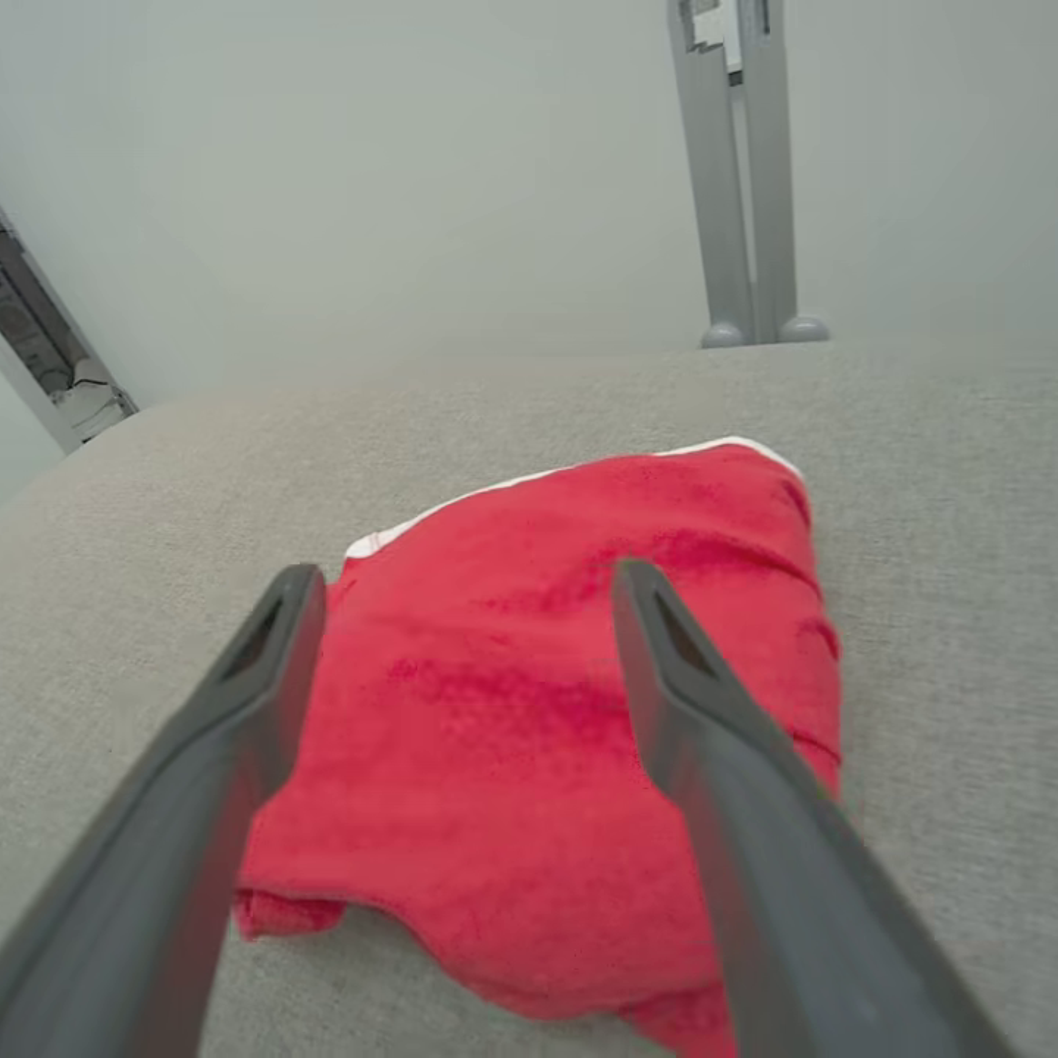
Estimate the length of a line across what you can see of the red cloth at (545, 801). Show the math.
Actual size: about 15.7 cm
Endpoints: (490, 999), (643, 456)
Apparent size = sqrt((643 - 490)^2 + (999 - 456)^2) = 564 px
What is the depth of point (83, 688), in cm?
34.3
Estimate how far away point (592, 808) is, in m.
0.168
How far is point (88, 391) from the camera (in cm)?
156.3
